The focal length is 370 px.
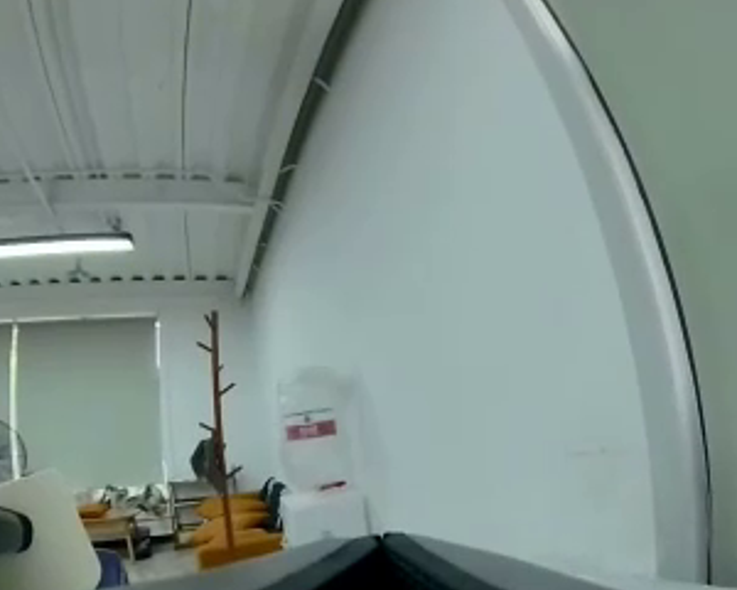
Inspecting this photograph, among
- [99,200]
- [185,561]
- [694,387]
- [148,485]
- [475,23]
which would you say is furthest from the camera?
[148,485]

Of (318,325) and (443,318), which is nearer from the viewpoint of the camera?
(443,318)

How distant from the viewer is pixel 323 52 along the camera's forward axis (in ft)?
5.46

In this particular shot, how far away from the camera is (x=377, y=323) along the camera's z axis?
1.20 meters

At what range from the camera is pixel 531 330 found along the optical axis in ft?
2.06

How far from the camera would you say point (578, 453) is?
19.97 inches

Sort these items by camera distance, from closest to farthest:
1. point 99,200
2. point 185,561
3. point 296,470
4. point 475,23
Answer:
point 475,23 → point 296,470 → point 99,200 → point 185,561

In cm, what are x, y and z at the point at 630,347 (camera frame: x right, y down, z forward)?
(37.0, 6.4, 45.3)

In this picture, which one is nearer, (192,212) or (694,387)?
(694,387)

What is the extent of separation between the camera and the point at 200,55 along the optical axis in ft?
5.27

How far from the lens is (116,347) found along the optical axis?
352.0cm

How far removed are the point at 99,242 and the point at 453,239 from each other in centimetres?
246.7

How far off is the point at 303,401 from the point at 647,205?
118.6cm

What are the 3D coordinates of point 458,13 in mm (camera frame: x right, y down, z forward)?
(219, -736, 855)

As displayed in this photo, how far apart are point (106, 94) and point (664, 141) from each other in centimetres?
231.1

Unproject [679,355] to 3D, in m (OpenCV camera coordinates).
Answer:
(0.509, 0.082, 0.492)

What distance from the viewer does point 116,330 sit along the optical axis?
357.1 cm

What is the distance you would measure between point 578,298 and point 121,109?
231.0cm

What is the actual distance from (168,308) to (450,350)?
3.75 meters

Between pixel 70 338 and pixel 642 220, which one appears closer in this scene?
pixel 642 220

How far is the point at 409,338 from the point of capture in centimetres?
100.9

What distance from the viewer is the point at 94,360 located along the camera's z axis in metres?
3.40

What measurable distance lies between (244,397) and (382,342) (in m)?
3.00
